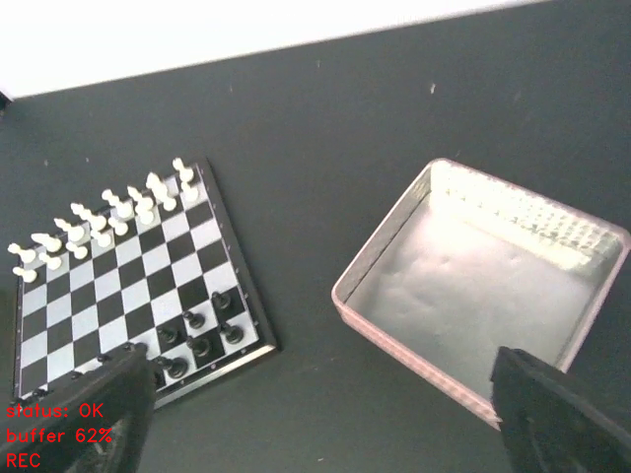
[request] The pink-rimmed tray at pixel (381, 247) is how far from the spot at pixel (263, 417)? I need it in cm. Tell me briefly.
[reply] Somewhere around 18.8 cm.
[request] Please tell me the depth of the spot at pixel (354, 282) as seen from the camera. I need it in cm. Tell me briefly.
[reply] The camera is 36.2 cm from the spot at pixel (354, 282).
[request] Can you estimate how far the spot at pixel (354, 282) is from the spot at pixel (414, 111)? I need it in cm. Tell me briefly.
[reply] I get 24.0 cm.
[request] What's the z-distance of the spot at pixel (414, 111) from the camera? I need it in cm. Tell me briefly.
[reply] Close to 47.1 cm.
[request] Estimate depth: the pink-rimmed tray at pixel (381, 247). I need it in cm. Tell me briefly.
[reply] Roughly 37.7 cm from the viewpoint.
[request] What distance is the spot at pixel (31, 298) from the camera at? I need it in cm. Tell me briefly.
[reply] Roughly 45.5 cm.
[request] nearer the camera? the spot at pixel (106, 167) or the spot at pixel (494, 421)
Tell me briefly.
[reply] The spot at pixel (494, 421) sits closer.
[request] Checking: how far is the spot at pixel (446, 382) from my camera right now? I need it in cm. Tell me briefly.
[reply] Its depth is about 27.9 cm.
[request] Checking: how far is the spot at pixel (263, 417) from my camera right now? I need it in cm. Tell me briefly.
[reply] Its depth is about 33.6 cm.
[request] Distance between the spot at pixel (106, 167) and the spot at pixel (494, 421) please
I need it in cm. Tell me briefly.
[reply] I'd say 57.7 cm.
